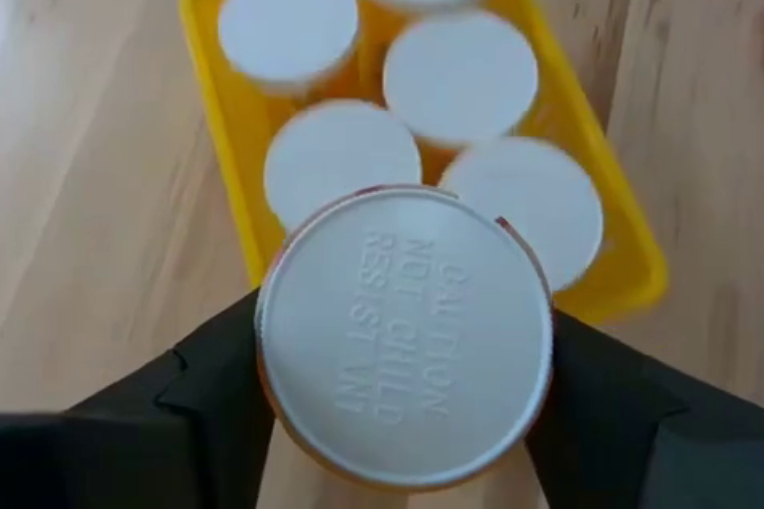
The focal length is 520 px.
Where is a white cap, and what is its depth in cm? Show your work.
Position in the image: (405, 323)
Edges: (279, 257), (531, 420)
Size in pixels = √((531 - 279)² + (420 - 257)²) = 300 px
Physical size ≈ 4.4 cm
Distance = focal length × physical size / size in pixels = 520 × 4.4 / 300 = 7.6 cm
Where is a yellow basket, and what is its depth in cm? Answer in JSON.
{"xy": [623, 285], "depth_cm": 14.1}
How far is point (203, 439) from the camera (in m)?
0.061
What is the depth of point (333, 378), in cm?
7.6
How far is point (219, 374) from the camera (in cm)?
6.8
